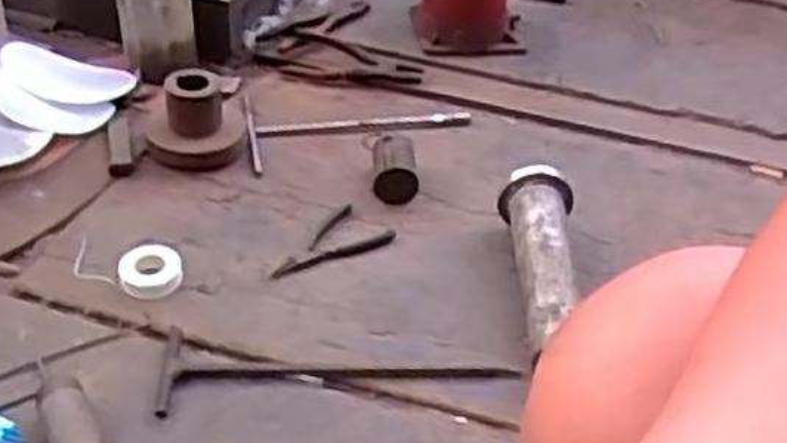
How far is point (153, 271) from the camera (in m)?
1.070
